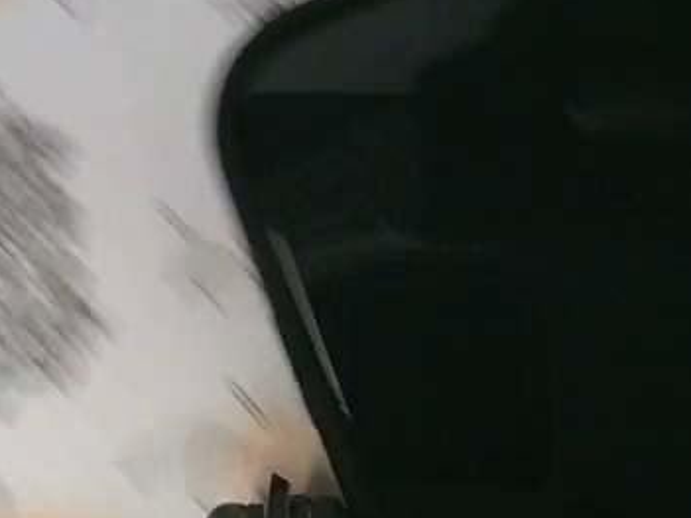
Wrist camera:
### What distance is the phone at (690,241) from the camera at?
The camera is 0.095m from the phone at (690,241).

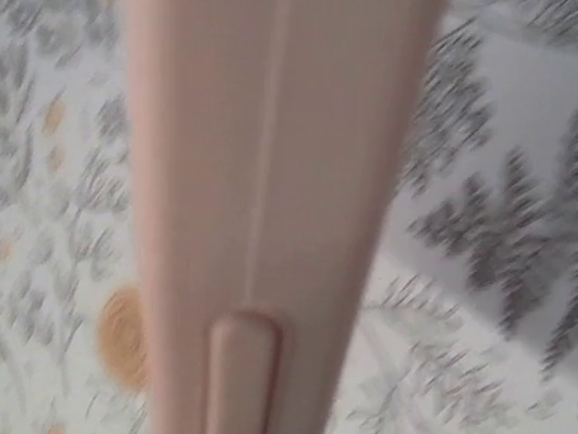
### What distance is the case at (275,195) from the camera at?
The camera is 0.044m from the case at (275,195).

